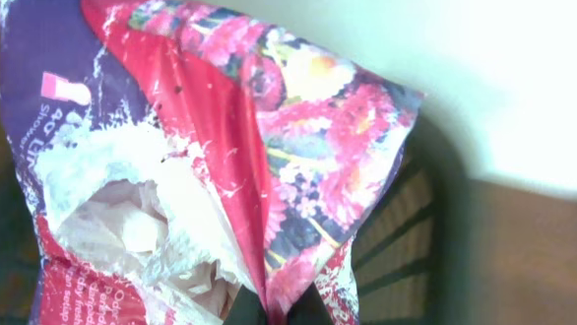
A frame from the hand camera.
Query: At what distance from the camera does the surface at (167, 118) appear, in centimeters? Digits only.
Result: 9.2
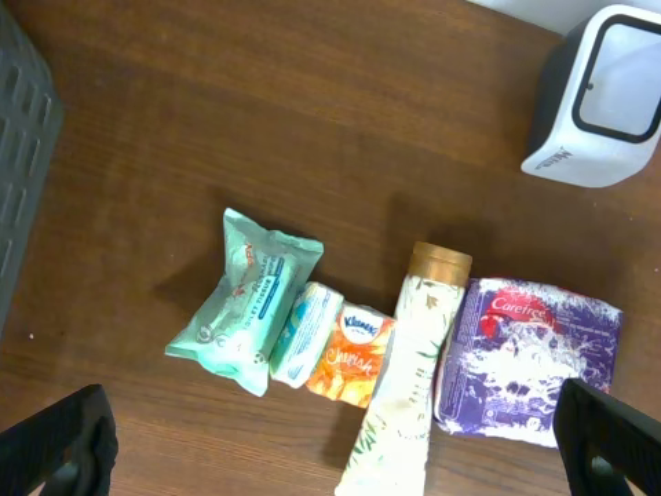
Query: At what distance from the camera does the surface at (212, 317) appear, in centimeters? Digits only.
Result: 32.4
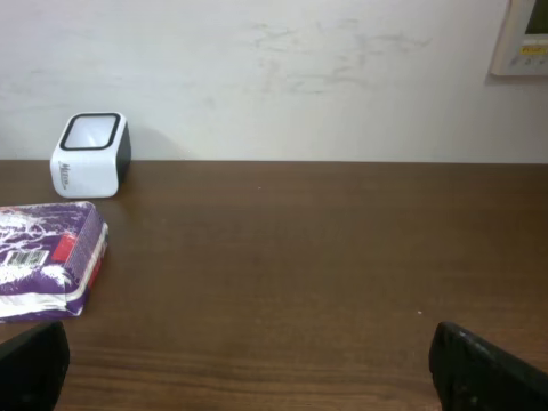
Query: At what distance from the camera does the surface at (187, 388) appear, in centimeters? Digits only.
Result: 26.3
